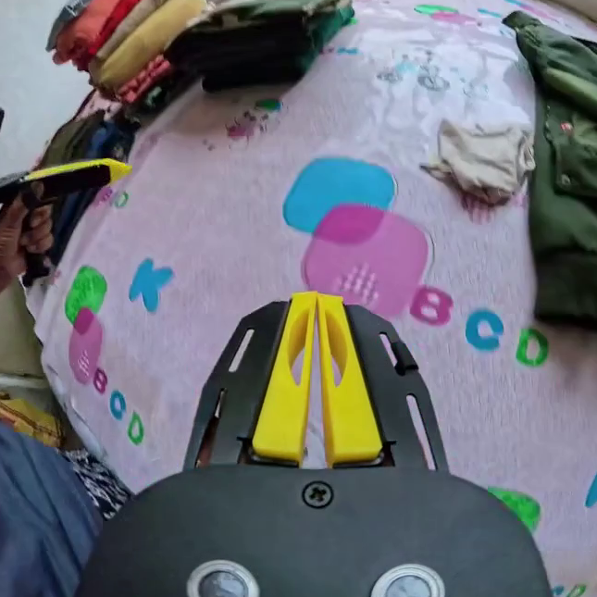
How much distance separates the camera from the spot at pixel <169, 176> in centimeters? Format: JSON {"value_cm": 48.7}
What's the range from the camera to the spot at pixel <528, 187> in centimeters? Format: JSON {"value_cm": 25.9}
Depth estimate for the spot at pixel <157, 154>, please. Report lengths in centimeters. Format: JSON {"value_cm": 53.7}
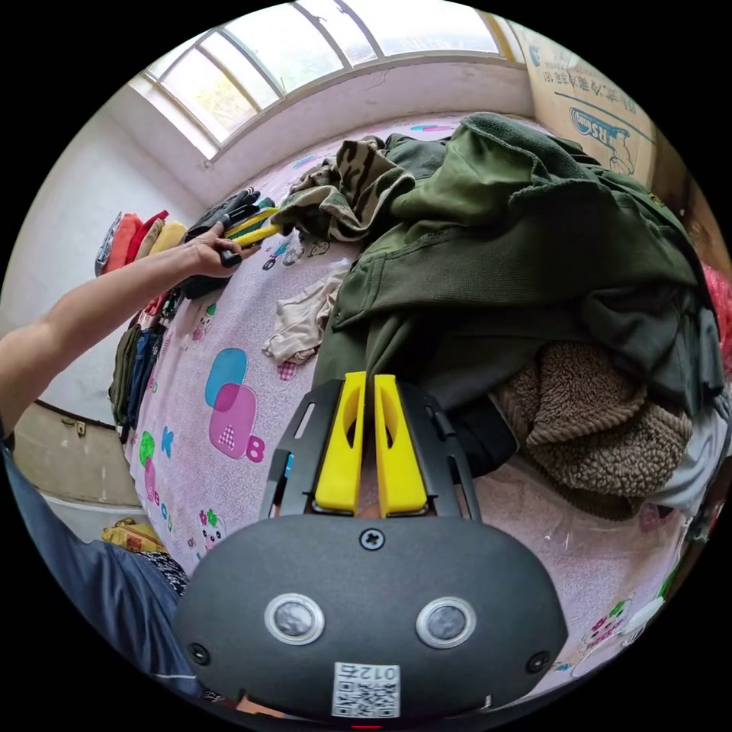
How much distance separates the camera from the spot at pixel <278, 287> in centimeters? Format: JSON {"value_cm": 45.6}
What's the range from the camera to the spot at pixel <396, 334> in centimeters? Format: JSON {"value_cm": 20.2}
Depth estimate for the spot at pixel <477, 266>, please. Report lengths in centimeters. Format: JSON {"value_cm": 16.6}
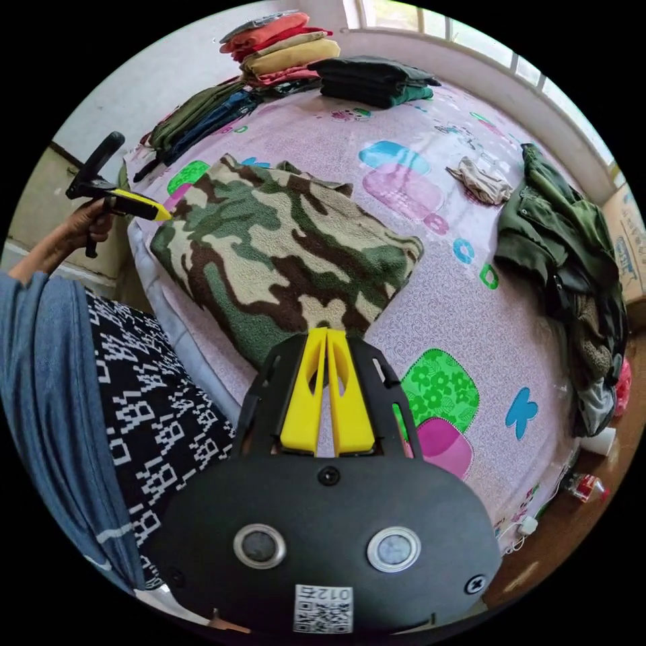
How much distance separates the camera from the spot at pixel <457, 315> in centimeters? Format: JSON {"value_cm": 26.3}
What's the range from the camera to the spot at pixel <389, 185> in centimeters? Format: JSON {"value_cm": 30.2}
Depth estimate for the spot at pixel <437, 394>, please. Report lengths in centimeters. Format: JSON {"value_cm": 25.1}
